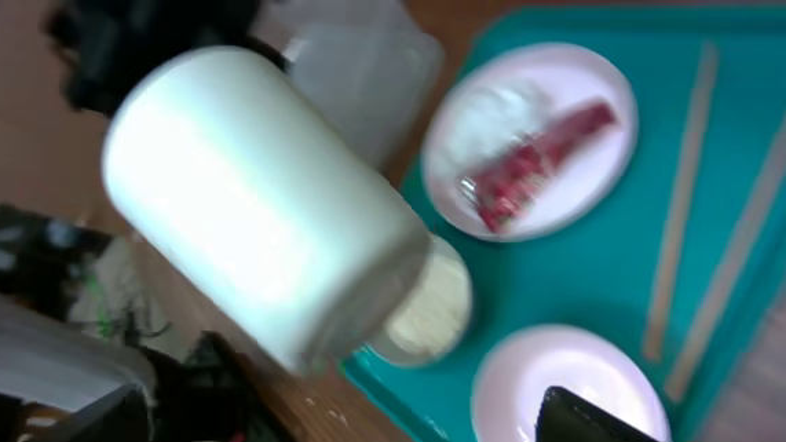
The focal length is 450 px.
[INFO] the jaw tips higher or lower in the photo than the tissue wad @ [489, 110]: lower
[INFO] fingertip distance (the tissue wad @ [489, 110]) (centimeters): 40
